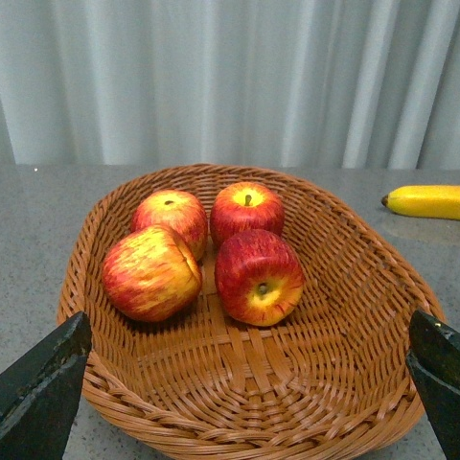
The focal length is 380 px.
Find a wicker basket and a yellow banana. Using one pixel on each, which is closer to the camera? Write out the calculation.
Wicker basket: at (353, 383), depth: about 24.4 cm
Yellow banana: at (452, 204), depth: about 46.2 cm
Depths: 24.4 < 46.2
Closer: wicker basket
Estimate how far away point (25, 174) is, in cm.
58.3
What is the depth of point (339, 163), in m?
0.657
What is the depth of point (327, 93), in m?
0.606
